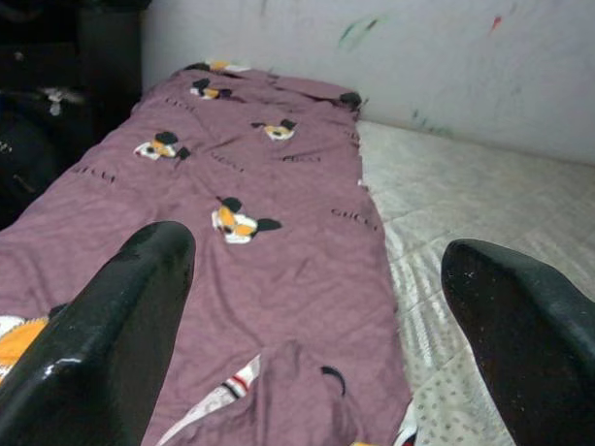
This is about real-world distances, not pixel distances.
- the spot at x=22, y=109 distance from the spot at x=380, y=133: 104.0 cm.
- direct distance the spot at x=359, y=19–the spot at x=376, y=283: 97.2 cm.
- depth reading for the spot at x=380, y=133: 131.7 cm.
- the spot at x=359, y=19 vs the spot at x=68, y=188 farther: The spot at x=359, y=19.
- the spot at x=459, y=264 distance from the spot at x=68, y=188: 75.4 cm.
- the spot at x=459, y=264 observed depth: 9.5 cm.
